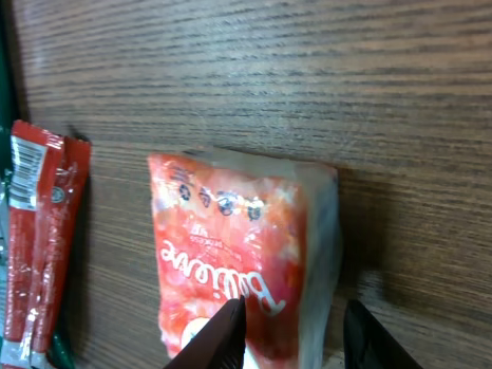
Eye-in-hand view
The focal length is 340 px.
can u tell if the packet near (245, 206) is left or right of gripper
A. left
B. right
A.

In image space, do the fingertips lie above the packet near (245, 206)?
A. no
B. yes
A.

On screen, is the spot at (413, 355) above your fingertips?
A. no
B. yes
A.

